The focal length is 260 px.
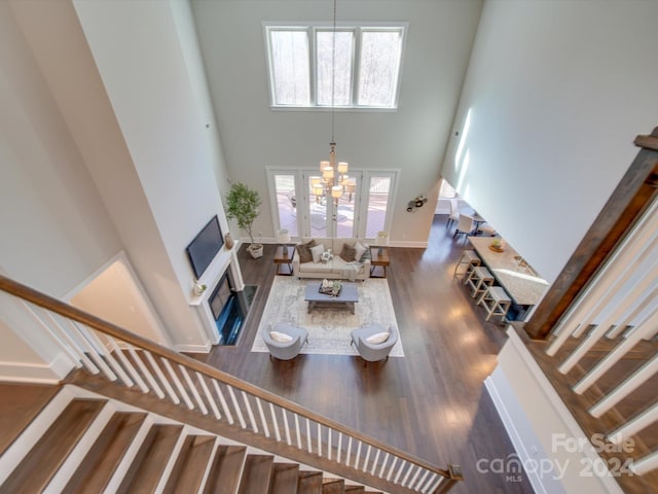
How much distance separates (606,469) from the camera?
1.08 metres

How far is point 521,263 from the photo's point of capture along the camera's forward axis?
17.9 ft

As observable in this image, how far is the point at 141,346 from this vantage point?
1.53 meters

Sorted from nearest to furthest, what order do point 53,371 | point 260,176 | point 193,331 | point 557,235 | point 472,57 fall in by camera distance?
point 53,371
point 557,235
point 193,331
point 472,57
point 260,176

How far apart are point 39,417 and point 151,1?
4285mm

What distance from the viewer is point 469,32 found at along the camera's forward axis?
5004 mm

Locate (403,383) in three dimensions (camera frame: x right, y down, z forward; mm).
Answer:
(1194, 2182, 4086)

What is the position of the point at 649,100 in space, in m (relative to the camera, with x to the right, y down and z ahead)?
(2.78, -1.27, 2.21)

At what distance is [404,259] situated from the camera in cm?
699

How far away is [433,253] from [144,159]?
6.80 metres

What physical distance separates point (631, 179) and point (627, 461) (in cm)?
118

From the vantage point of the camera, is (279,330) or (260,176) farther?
(260,176)

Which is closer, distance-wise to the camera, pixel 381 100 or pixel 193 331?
pixel 193 331

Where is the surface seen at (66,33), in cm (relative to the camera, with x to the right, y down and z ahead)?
(-229, -186, 222)

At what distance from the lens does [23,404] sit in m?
1.69

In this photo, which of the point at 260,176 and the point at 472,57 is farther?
the point at 260,176

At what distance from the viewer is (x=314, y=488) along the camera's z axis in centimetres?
242

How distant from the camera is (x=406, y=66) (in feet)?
17.3

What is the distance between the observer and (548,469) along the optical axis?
289 centimetres

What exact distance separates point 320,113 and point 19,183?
16.6 feet

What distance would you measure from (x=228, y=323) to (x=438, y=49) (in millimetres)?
6914

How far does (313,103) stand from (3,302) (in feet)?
18.9

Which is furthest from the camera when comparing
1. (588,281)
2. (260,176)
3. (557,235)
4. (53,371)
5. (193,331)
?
(260,176)
